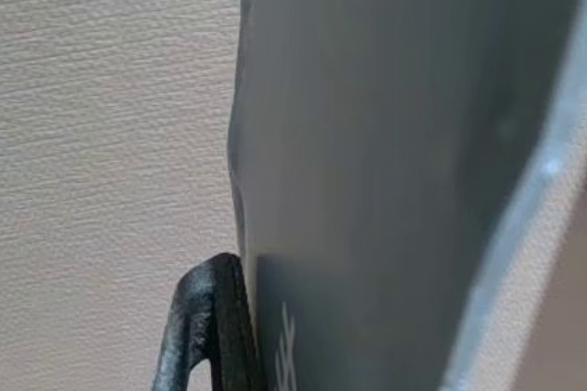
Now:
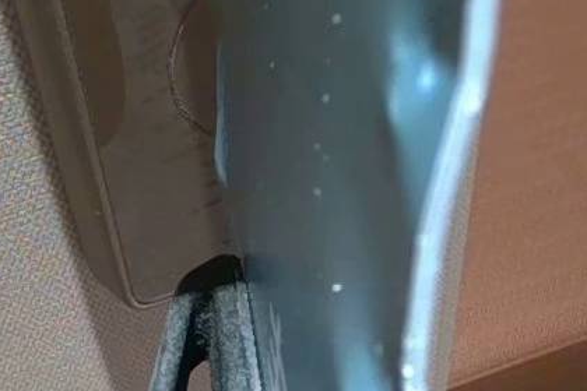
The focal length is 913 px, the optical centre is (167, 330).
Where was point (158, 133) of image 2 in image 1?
out of view
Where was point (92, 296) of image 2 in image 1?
[577, 222]
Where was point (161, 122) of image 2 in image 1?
out of view
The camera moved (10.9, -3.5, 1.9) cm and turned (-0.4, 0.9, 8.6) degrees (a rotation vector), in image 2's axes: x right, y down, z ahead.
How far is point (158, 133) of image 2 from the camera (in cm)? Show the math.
Same point in image 1: out of view, so can't triangulate
Estimated depth ≈ 15.9 cm
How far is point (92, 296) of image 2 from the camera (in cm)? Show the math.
Same point in image 1: (577, 222)
Lens distortion: small
Corrected for the turn = (577, 222) rotated by (0.4, -0.9, -8.6) degrees = (539, 158)
Parallax in x = 539 − 92 = 447 px
Pixels from centre = 539 − 167 = 372 px
Depth = (focal length × move right − pixels from centre × move ahead) / parallax = (913 × 10.9 − 372 × 1.9) / 447 = (9951.7 − 706.8) / 447 = 9244.9 / 447 = 20.7 cm
